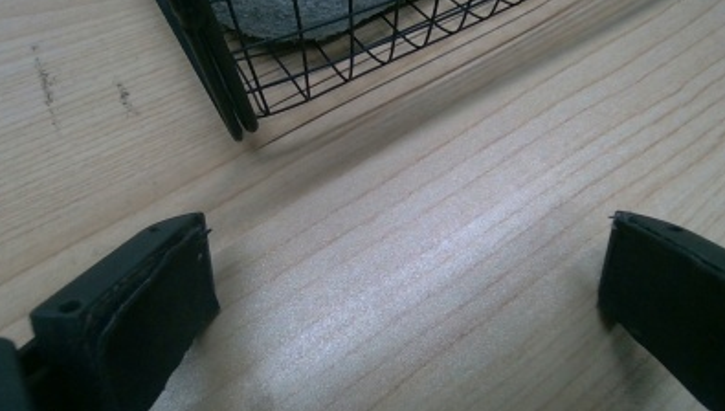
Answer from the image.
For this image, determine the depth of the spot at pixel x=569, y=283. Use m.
The camera is 0.101 m from the spot at pixel x=569, y=283.
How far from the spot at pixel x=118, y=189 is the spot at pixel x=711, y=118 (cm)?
The distance is about 18.0 cm.
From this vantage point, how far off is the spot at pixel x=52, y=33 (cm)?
About 14.0 cm from the camera.
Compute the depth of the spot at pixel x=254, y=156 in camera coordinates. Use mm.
Approximately 118 mm.
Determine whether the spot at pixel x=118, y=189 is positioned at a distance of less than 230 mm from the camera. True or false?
true
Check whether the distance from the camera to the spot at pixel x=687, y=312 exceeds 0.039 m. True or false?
true
